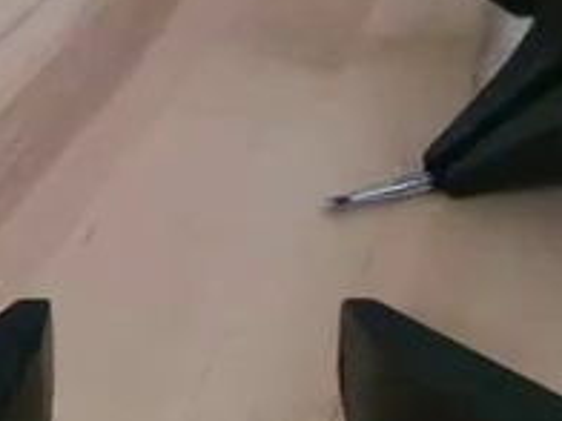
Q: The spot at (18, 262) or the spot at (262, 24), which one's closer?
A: the spot at (18, 262)
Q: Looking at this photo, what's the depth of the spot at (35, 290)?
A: roughly 9.3 inches
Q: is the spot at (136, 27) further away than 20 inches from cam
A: no
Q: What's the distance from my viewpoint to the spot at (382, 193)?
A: roughly 11.8 inches
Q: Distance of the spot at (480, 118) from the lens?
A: roughly 12.2 inches
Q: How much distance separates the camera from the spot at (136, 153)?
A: roughly 11.4 inches
